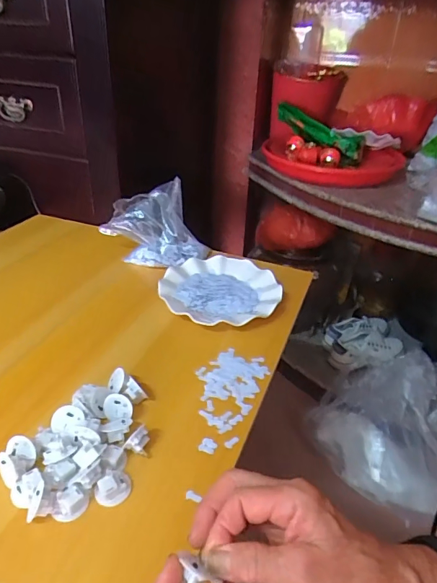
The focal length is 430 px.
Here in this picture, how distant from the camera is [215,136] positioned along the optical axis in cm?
129.8

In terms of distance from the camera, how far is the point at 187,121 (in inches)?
46.86

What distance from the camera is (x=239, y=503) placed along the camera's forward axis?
296 millimetres

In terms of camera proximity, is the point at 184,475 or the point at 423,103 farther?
the point at 423,103

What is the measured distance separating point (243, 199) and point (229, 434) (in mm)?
1066

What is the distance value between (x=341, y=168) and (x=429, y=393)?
22.19 inches

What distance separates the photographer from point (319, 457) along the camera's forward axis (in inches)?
42.23

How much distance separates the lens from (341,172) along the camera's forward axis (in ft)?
3.31

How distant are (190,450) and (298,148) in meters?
0.88

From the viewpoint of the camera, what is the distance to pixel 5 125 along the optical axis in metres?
0.85

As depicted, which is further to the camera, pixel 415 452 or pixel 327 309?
pixel 327 309

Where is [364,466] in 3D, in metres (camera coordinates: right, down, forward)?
(0.353, 0.423, 1.046)

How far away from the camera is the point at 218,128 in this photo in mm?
1270

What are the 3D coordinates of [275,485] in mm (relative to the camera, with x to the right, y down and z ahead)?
(40, 137, 305)

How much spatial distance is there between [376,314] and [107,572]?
1273mm

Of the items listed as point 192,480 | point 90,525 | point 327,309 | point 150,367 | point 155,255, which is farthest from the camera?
point 327,309

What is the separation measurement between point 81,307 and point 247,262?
11.06 inches

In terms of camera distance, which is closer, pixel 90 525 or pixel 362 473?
pixel 90 525

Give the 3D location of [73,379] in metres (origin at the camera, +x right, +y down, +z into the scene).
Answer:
(-0.177, 0.108, 0.528)

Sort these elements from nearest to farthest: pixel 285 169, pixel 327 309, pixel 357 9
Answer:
pixel 285 169
pixel 357 9
pixel 327 309

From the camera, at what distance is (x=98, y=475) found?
39.5 centimetres

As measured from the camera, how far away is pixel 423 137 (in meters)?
1.12

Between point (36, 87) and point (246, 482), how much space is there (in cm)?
78.4
